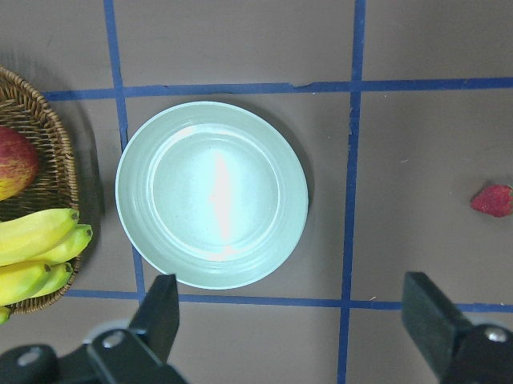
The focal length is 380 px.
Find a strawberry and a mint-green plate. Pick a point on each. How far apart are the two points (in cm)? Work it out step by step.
Strawberry: pixel (494, 200), depth ≈ 35.3 cm
Mint-green plate: pixel (212, 192), depth ≈ 40.0 cm
Offset across the image ≈ 27.2 cm
Depth offset = 40.0 - 35.3 = 4.7 cm
Distance = √(offset across the image² + depth offset²) = √(27.2² + 4.7²) = 27.6 cm
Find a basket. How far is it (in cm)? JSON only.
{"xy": [26, 112], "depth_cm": 39.3}
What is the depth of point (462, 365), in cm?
8.3
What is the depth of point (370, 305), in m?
0.423
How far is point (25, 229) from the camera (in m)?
0.333
